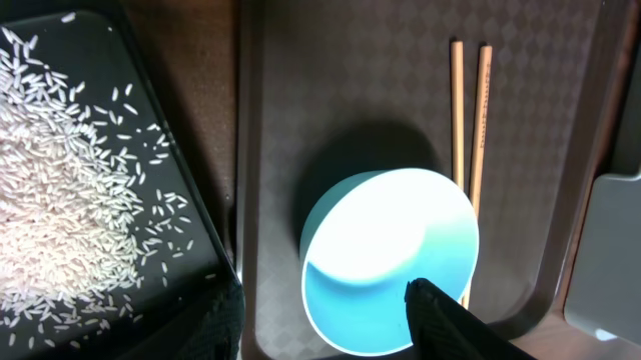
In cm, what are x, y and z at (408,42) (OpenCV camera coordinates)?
(5.6, -9.1, 21.3)

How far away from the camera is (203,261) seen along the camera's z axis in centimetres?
20.0

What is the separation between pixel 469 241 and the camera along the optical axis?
0.215 m

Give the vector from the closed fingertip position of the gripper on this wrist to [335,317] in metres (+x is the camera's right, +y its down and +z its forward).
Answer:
(0.009, 0.055, 0.115)

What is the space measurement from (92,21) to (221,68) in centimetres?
6.2

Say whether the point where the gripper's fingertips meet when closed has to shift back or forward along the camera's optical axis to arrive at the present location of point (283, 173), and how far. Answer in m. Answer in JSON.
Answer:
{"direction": "forward", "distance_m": 0.109}

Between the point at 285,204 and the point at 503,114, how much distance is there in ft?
0.604

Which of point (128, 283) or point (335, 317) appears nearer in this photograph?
point (128, 283)

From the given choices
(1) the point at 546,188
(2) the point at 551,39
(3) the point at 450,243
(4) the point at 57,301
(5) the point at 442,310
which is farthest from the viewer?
(1) the point at 546,188

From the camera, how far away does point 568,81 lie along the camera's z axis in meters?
0.270

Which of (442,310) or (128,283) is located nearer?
(442,310)

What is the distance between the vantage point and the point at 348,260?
0.234 meters

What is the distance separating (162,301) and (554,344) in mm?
400

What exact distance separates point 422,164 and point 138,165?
184mm

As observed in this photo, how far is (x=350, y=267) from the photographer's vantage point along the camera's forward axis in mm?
236

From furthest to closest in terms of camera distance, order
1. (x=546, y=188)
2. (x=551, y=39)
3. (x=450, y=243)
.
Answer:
(x=546, y=188)
(x=551, y=39)
(x=450, y=243)

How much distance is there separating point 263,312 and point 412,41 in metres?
0.208

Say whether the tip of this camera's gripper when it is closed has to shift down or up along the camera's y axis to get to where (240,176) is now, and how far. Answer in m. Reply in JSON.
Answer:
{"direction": "up", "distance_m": 0.036}

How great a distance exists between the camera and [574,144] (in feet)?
0.934

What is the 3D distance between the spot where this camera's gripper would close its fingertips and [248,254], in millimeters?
123

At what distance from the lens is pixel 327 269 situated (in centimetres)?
23.0

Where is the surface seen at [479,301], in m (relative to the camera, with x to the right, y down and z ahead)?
(0.142, 0.110, 0.294)

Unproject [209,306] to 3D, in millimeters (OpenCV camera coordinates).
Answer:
(-26, 29, 75)

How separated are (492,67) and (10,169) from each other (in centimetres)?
29.9

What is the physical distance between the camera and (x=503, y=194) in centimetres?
27.4

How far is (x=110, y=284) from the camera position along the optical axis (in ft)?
0.602

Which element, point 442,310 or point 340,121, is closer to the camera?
point 442,310
